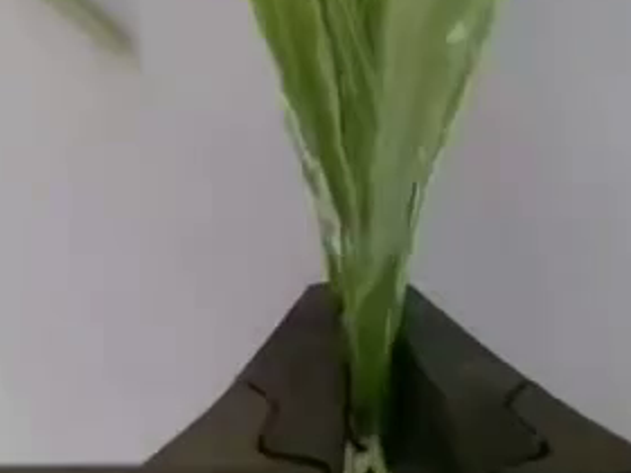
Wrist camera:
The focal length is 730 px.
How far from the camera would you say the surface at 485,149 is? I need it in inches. About 6.3 inches.
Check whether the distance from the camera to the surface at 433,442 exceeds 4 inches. Nope.
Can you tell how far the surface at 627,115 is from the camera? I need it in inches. About 6.2 inches.
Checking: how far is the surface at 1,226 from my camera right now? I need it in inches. About 6.6 inches.
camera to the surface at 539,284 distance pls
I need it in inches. About 6.5 inches.
